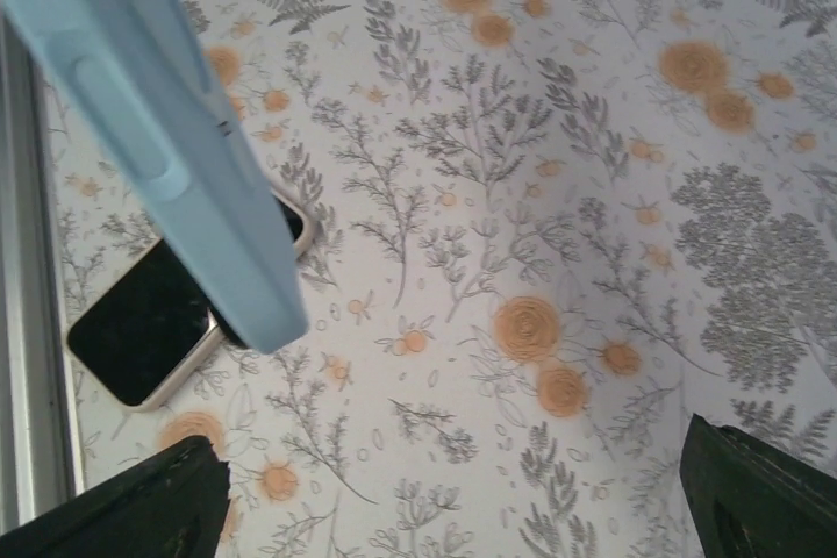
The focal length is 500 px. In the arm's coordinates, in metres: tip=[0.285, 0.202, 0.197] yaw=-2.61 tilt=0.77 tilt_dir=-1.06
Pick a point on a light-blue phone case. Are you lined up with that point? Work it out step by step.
Light-blue phone case: at (117, 49)
Spot straight below the gripper: (462, 456)
Error right in the image ≈ -0.053 m
Error up in the image ≈ 0.060 m
Image right, in the arm's axes = (cos(yaw), sin(yaw)) = (cos(-2.61), sin(-2.61)) = (-0.862, -0.507)
Image up, in the arm's axes = (-sin(yaw), cos(yaw)) = (0.507, -0.862)
Move = error right * image right + error up * image up = -0.053 * (-0.862, -0.507) + 0.060 * (0.507, -0.862) = (0.076, -0.025) m
Goal = tip + move = (0.285, 0.202) + (0.076, -0.025) = (0.361, 0.177) m
Distance to move = sqrt(0.076^2 + (-0.025)^2) = 0.080 m
Lined up (within 0.02 m)? 0.080 >= 0.02, so no
